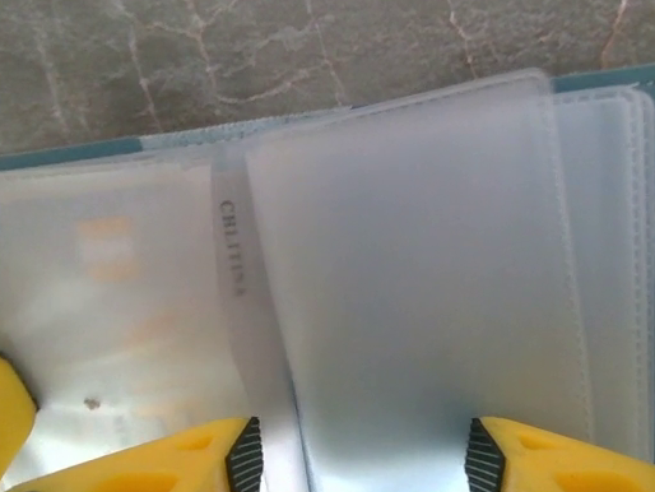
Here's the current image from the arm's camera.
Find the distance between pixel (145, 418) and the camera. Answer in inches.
4 inches.

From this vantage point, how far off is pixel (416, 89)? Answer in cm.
8 centimeters.

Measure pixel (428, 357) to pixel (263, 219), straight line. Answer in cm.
4 centimeters.

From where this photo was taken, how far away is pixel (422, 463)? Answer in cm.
9 centimeters.

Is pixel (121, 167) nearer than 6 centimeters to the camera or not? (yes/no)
No.

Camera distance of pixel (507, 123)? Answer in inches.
3 inches.

